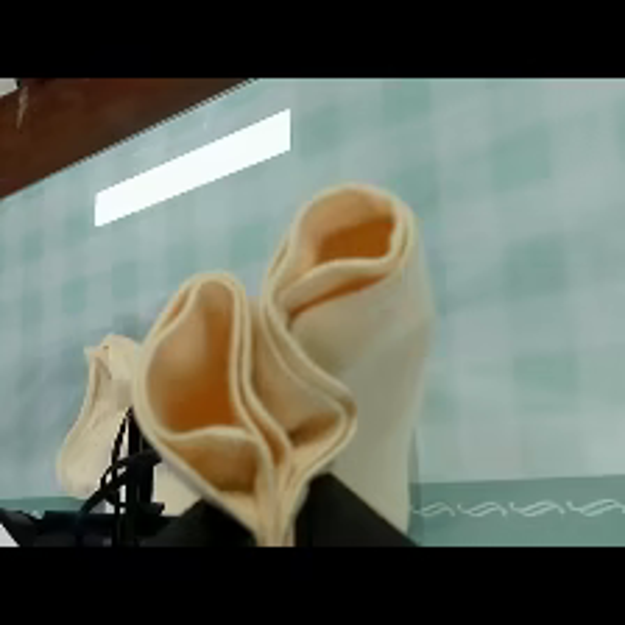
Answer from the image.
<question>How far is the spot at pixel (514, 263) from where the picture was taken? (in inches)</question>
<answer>16.5 in</answer>
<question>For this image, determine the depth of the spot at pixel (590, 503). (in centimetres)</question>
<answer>37.9 cm</answer>
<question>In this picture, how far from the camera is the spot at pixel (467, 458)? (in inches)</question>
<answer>16.7 in</answer>
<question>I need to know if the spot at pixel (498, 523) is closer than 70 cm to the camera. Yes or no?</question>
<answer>yes</answer>
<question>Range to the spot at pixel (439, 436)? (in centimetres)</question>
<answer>43.7 cm</answer>
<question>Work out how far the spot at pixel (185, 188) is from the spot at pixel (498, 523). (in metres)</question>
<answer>0.399 m</answer>
